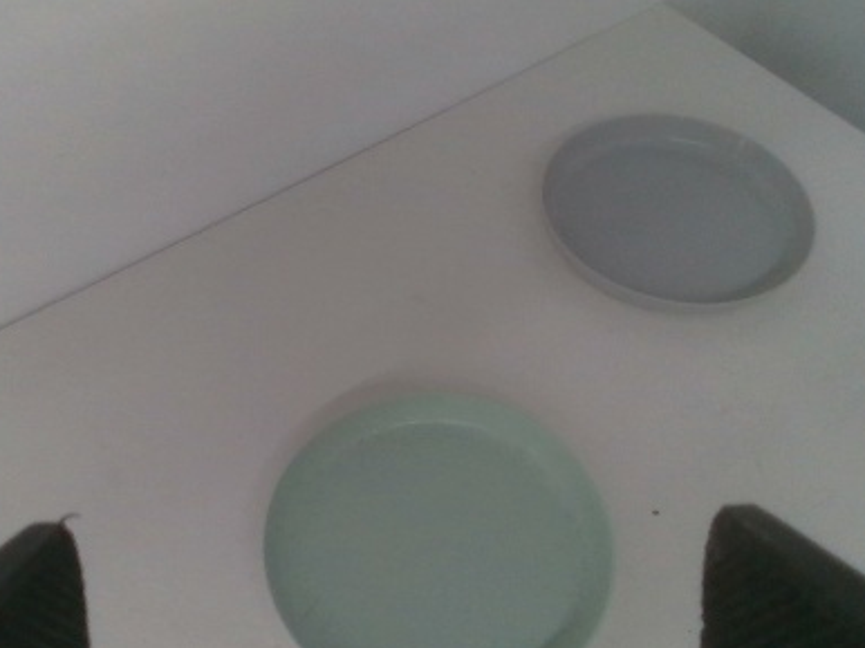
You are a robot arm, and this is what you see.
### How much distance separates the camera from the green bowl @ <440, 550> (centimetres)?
56.5 cm

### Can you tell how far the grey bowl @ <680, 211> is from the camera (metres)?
0.734 m

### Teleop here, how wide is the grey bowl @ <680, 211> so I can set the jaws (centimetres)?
18.9 cm

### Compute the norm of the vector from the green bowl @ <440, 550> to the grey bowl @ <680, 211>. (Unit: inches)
12.8 in

